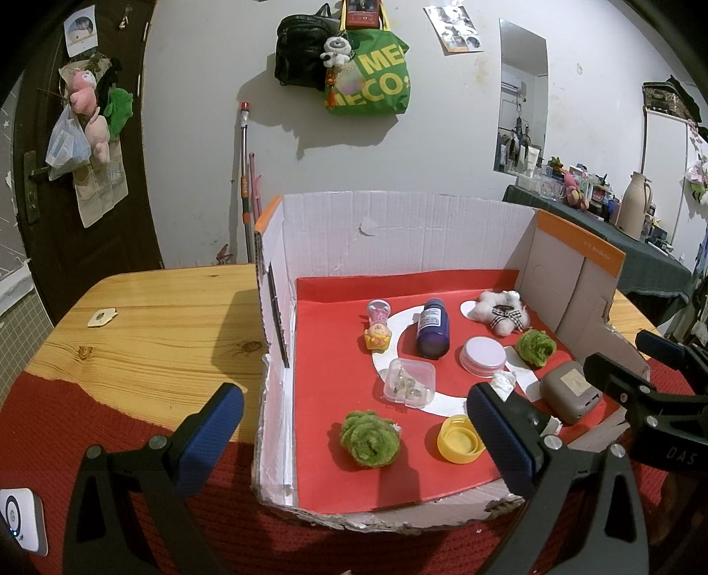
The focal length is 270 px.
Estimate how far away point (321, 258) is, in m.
0.246
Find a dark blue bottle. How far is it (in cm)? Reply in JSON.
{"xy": [433, 322], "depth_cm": 20.3}
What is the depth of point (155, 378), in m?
0.180
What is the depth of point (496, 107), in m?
0.855
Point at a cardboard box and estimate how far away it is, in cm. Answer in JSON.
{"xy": [328, 232], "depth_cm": 23.4}
